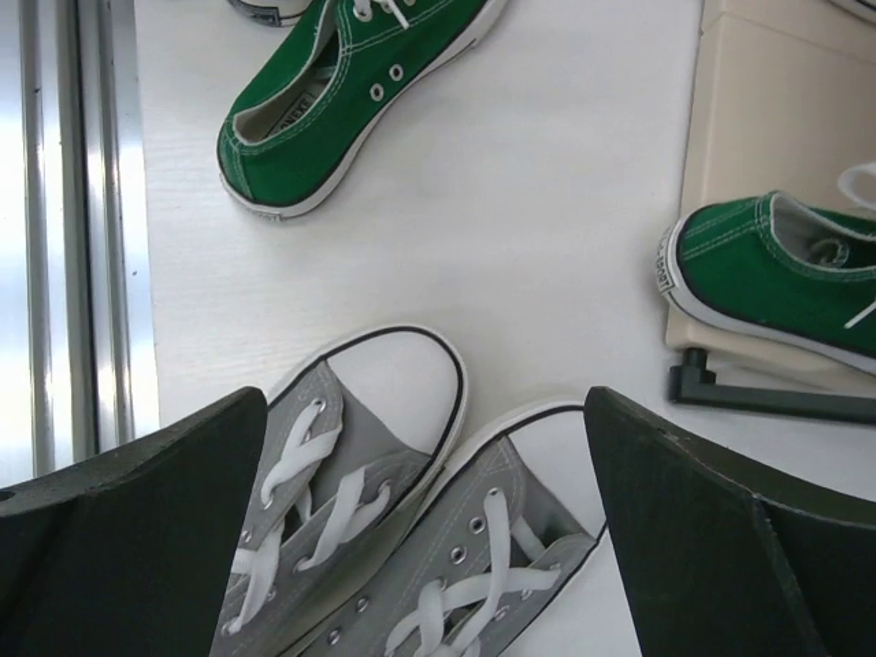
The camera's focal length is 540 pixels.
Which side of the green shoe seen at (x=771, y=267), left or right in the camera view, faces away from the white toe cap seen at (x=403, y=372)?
right
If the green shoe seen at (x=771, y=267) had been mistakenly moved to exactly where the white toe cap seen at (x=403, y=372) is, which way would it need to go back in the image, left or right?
right
